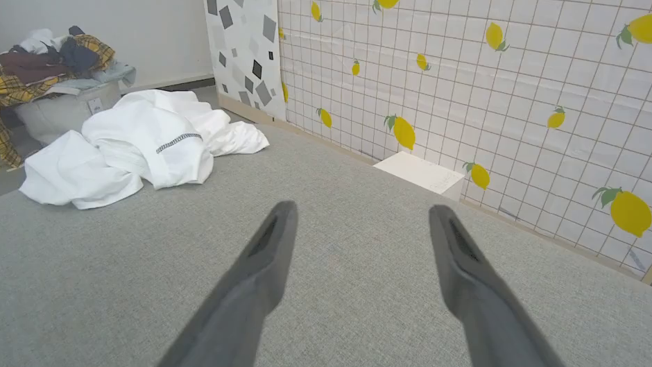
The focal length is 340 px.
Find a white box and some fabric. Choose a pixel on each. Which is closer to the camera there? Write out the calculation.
White box: at (413, 169), depth ≈ 98.0 cm
Fabric: at (53, 301), depth ≈ 27.8 cm
Comparison: 27.8 < 98.0
Closer: fabric
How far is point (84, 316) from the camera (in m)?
0.27
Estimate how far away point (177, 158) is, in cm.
41.3
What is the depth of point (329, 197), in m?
0.42
